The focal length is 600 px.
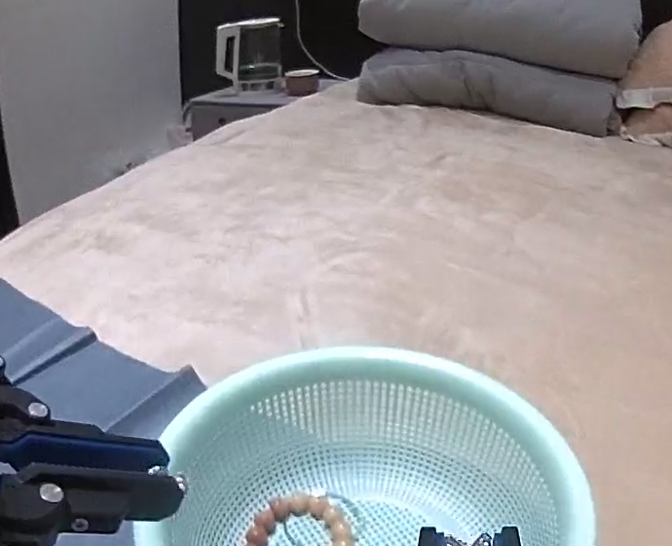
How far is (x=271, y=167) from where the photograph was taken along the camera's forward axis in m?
0.947

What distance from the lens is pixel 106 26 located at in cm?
193.6

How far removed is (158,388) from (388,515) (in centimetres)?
19.3

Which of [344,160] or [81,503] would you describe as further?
[344,160]

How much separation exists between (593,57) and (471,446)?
1.112 meters

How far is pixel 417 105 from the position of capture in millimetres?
1342

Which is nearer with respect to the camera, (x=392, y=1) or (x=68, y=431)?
(x=68, y=431)

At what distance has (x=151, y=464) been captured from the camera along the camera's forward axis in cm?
18.6

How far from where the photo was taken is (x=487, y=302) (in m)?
0.538

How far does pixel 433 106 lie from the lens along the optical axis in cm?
134.3

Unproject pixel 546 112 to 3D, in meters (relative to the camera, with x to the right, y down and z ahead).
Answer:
(0.434, -0.361, 1.214)

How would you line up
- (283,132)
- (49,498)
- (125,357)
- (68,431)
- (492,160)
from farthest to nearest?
(283,132) > (492,160) > (125,357) > (68,431) > (49,498)

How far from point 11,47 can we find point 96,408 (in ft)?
5.609

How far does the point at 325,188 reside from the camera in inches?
33.24

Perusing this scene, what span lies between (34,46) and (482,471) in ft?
6.485

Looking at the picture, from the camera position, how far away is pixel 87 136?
78.84 inches

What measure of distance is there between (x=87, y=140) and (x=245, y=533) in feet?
6.552

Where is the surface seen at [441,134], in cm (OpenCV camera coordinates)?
(19.0, -26.7, 111.1)

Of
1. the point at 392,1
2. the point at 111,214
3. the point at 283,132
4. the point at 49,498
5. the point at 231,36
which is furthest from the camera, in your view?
the point at 231,36

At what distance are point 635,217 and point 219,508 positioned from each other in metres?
0.679

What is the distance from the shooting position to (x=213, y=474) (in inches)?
11.95

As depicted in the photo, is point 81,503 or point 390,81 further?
point 390,81

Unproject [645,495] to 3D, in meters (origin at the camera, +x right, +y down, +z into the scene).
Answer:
(0.193, 0.136, 0.322)
